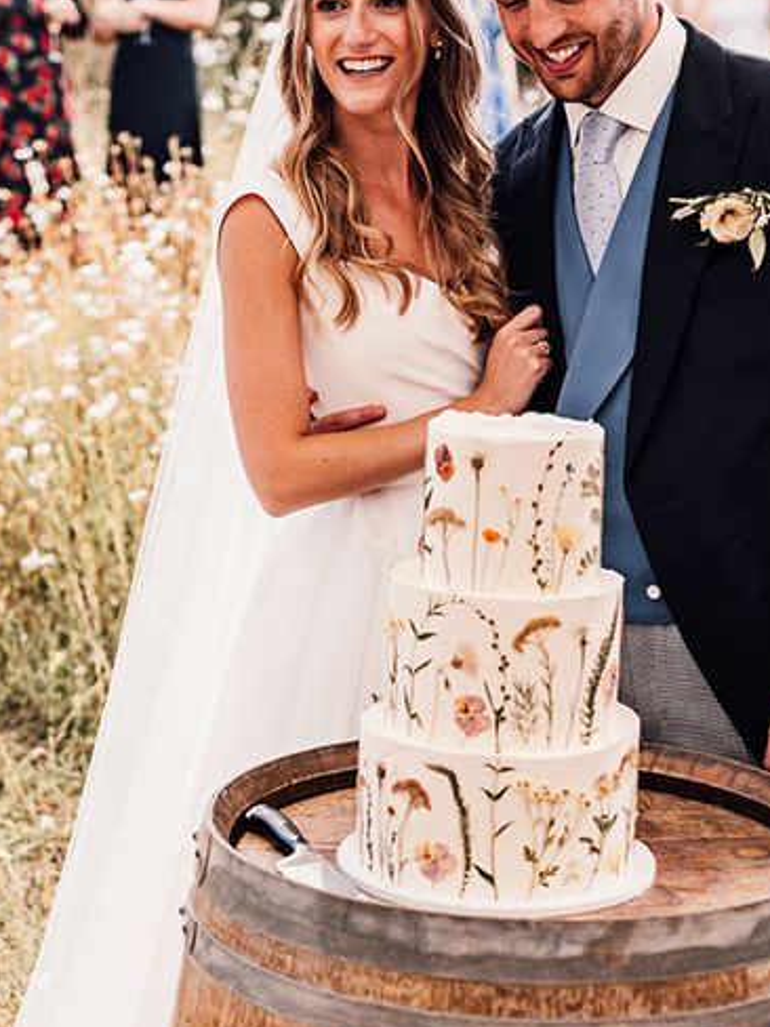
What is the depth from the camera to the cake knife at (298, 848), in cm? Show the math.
Edges: (256, 804), (343, 896)
Real size across the line of sight ≈ 13.7 cm
Size in pixels = √((343 - 256)² + (896 - 804)²) = 127 px
Focal length ≈ 1960 px
Depth = focal length · real size / size in pixels = 1960 · 13.7 / 127 = 211.4 cm
